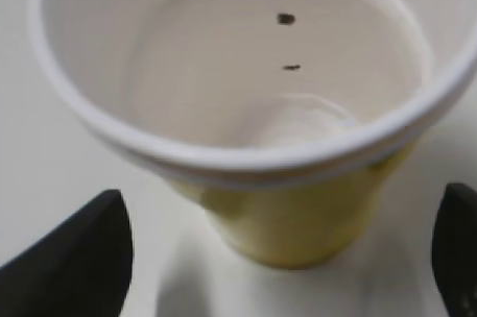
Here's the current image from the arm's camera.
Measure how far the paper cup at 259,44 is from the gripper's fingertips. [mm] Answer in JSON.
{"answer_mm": 49}
